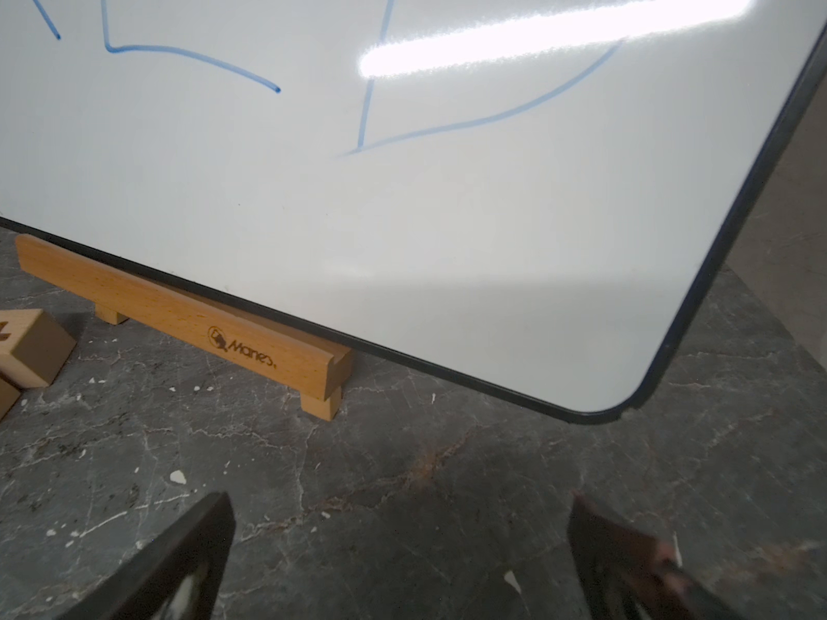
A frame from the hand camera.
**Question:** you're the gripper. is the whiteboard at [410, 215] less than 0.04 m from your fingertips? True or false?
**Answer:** False.

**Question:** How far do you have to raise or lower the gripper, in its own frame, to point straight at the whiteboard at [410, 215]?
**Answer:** 0.058 m up.

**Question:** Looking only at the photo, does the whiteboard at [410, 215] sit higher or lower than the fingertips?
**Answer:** Higher.

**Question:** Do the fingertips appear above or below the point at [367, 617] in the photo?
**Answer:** Above.

